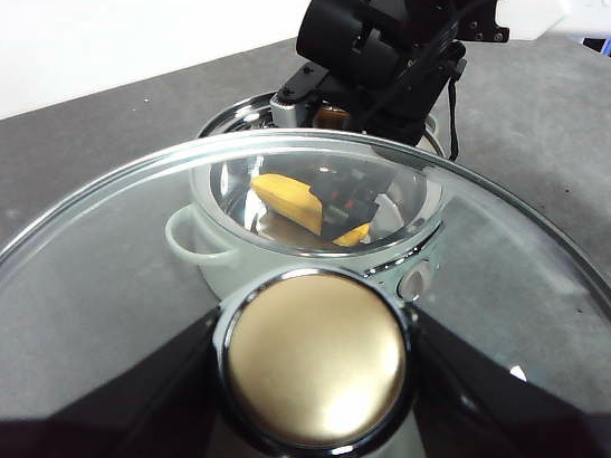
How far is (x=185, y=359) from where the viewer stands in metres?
0.10

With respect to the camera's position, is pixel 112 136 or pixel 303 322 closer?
pixel 303 322

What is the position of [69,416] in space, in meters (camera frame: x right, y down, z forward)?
(-0.036, 0.028, 0.079)

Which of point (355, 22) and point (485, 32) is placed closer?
point (485, 32)

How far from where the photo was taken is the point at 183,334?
0.11 m

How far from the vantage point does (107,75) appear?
76.4 centimetres

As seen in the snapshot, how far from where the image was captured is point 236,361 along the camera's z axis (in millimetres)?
101

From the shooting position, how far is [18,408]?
0.43m

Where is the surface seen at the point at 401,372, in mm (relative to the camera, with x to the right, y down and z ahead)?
(19, 28, 101)

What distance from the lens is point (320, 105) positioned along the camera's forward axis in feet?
1.38

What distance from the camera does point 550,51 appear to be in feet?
2.92

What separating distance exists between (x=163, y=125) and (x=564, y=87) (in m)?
0.63

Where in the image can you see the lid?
(116,240)

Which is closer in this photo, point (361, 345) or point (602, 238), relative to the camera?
point (361, 345)

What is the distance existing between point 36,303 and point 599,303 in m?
0.43

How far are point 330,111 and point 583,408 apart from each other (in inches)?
12.02

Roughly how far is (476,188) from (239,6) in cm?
73.0

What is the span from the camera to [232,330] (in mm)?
105
